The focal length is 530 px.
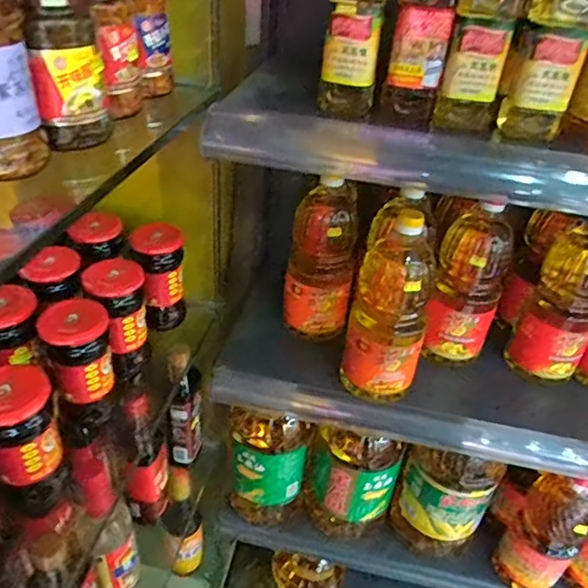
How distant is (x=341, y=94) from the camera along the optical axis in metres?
0.621

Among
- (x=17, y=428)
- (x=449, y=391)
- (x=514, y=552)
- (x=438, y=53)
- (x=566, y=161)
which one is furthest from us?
(x=514, y=552)

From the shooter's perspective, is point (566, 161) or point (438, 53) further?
point (438, 53)

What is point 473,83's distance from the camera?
22.35 inches

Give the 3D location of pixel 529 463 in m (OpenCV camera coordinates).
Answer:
(0.326, 0.235, 0.740)

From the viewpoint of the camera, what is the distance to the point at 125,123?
1.636 ft

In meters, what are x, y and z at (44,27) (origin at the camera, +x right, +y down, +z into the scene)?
(-0.176, -0.188, 0.377)

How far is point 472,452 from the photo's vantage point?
0.759 m

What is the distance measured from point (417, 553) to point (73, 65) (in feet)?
3.141

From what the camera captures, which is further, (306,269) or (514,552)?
(514,552)

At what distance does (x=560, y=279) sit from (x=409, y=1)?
0.472 meters

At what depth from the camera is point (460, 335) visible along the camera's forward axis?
79.4cm

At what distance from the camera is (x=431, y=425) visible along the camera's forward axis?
0.755 metres

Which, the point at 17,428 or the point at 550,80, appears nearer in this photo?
the point at 17,428

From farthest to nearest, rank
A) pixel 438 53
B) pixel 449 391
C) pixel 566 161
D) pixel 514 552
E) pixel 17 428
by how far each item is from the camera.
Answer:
pixel 514 552 → pixel 449 391 → pixel 438 53 → pixel 566 161 → pixel 17 428

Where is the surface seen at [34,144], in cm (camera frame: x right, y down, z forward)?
(-18.5, -10.6, 37.9)

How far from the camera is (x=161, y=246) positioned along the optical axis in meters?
0.666

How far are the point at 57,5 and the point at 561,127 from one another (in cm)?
51.1

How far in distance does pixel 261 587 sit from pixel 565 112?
1.185 metres

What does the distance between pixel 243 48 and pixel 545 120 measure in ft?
1.951

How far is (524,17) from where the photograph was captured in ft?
1.794

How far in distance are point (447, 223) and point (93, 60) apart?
0.562 meters

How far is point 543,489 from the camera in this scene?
2.788 ft
